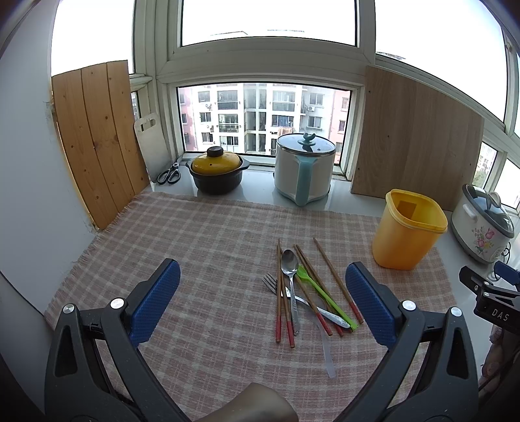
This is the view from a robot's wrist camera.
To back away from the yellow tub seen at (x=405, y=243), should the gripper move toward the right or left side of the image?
Left.
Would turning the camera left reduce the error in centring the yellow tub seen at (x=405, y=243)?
No.
